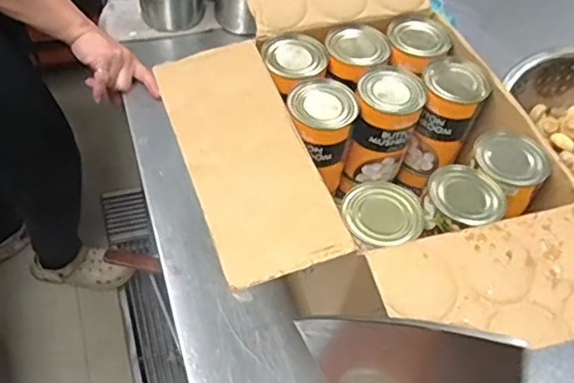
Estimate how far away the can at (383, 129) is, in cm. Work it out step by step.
Edges: (391, 65), (371, 182)
Actual size ≈ 13.1 cm
Apparent size = √((391 − 371)² + (182 − 65)²) = 119 px
Focal length ≈ 600 px
Distance = focal length × actual size ÷ apparent size = 600 × 13.1 ÷ 119 = 66.1 cm
